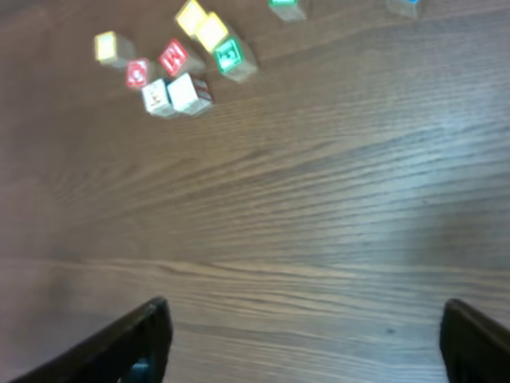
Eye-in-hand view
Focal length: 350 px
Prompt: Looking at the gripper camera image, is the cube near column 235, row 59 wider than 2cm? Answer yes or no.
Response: Yes.

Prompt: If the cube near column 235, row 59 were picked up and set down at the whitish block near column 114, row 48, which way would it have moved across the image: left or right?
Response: Left.

